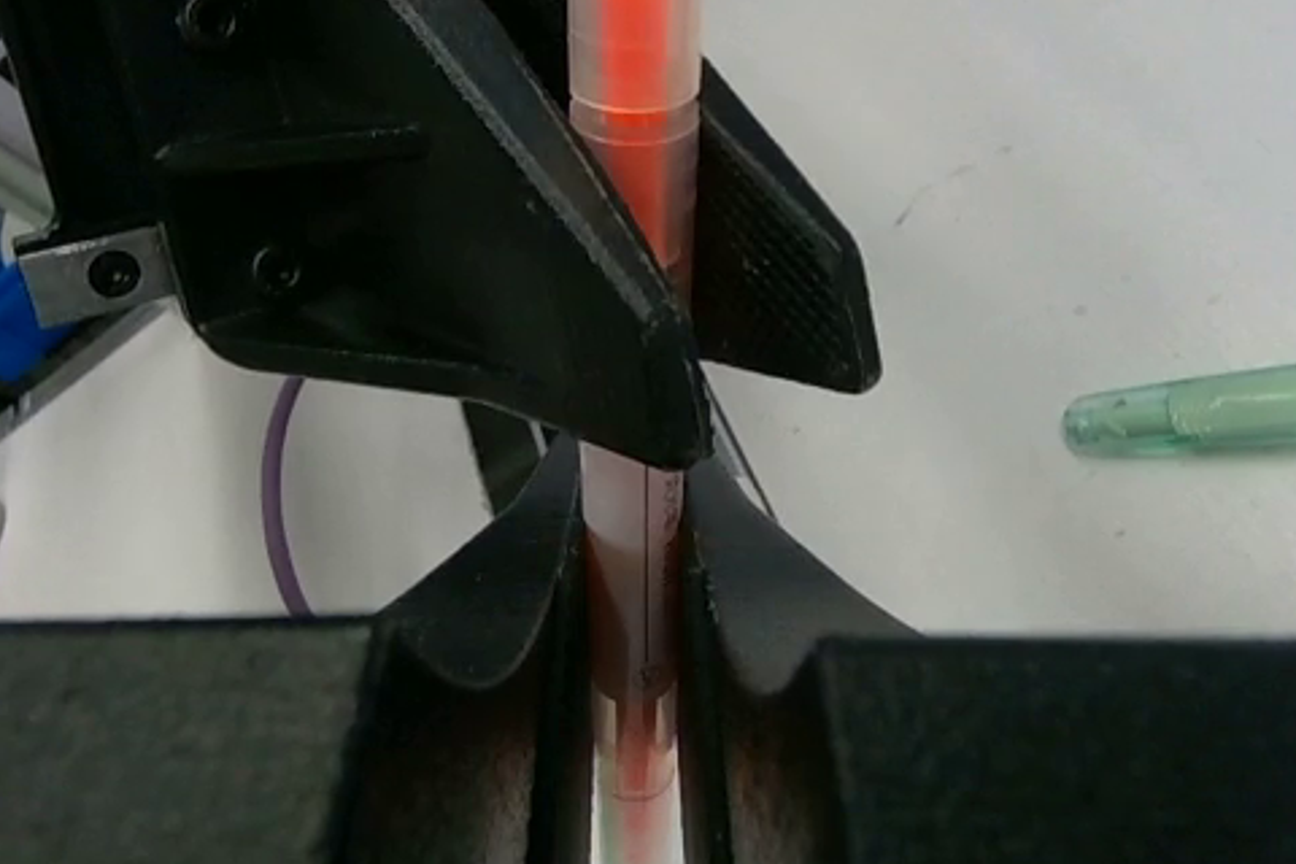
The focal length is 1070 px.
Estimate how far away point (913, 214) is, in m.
0.482
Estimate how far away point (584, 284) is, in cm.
8.0
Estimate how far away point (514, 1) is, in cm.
10.1
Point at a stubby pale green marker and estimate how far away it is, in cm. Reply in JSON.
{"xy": [1275, 406], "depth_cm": 34.6}
